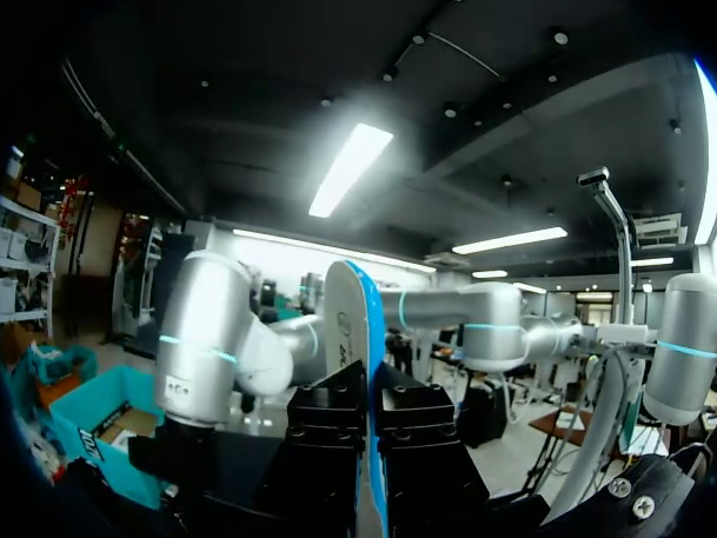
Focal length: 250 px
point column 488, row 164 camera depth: 2.89 m.
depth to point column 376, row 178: 3.57 m.
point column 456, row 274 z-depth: 6.53 m.
